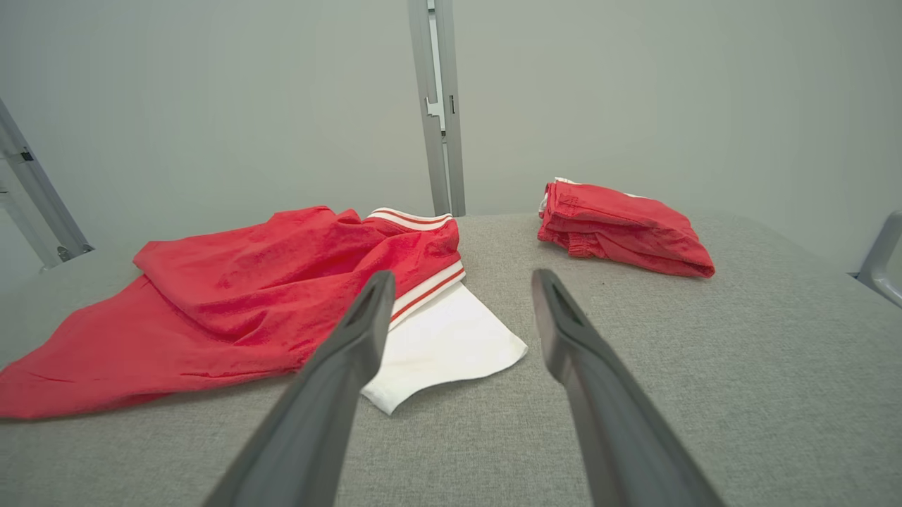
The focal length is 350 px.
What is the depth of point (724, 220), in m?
0.450
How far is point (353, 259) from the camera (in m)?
0.320
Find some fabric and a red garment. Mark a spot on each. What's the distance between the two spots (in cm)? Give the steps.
Fabric: pixel (452, 343), depth ~ 26.7 cm
Red garment: pixel (606, 224), depth ~ 34.0 cm
Offset across the image ~ 18.0 cm
Depth offset = 34.0 - 26.7 = 7.3 cm
Total distance = sqrt(offset across the image**2 + depth offset**2) = sqrt(18.0**2 + 7.3**2) = 19.4 cm
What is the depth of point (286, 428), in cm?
6.1
